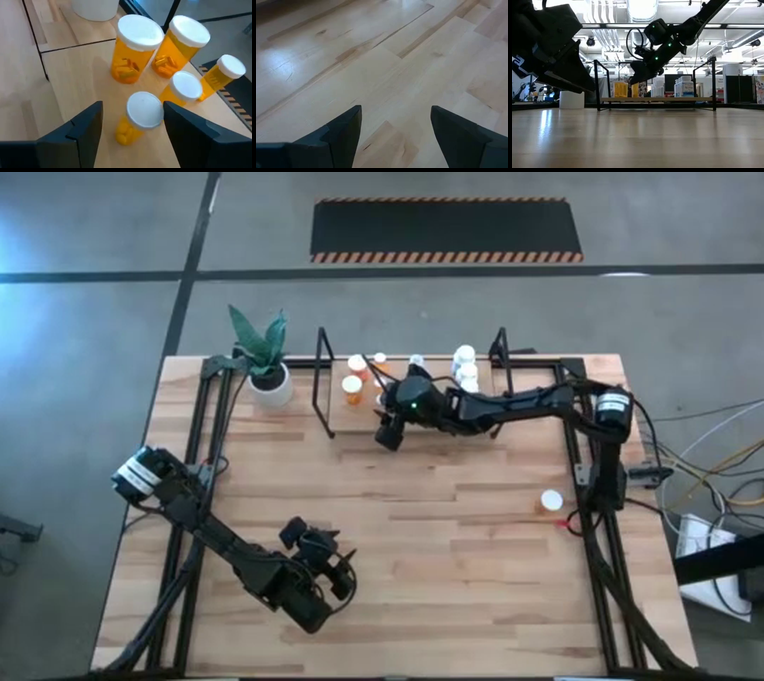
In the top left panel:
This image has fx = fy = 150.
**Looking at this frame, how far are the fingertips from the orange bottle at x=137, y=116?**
Roughly 0.6 inches

